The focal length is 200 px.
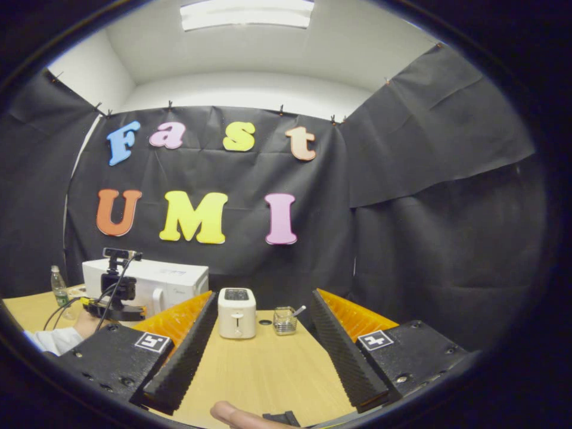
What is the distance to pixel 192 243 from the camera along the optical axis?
871mm

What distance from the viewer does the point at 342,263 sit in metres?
1.022

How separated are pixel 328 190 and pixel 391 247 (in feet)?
1.706

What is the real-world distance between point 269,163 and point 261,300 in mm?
861

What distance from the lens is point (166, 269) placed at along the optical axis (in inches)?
22.26

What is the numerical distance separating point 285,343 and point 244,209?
2.439ft

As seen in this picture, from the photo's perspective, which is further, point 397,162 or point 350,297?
point 350,297

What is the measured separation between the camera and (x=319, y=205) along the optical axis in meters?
1.081

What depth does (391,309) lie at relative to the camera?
0.679 m

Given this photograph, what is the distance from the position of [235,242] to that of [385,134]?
3.392ft

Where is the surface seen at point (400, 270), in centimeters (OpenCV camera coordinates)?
(52.1, 27.1, 70.8)

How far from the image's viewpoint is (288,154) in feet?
3.562

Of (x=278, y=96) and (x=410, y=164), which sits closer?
(x=410, y=164)

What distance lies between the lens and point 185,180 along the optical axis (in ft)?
3.003

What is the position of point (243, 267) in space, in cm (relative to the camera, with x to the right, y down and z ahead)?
(-21.2, 30.7, 91.7)

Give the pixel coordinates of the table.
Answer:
(259, 369)

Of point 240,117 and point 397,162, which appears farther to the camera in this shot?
point 240,117

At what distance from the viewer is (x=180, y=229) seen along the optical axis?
87.3 cm
